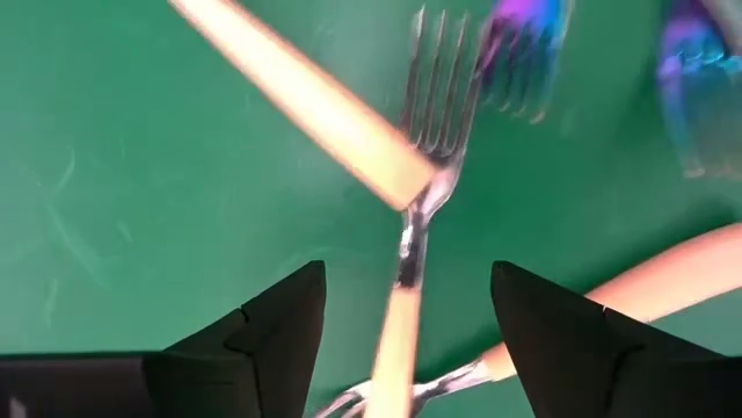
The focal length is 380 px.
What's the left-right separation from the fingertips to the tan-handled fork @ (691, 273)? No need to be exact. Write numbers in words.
right: ten centimetres
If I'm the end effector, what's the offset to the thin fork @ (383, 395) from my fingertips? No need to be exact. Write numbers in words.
left: one centimetre, down: seven centimetres, forward: two centimetres
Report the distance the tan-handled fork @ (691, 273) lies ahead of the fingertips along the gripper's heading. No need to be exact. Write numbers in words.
two centimetres
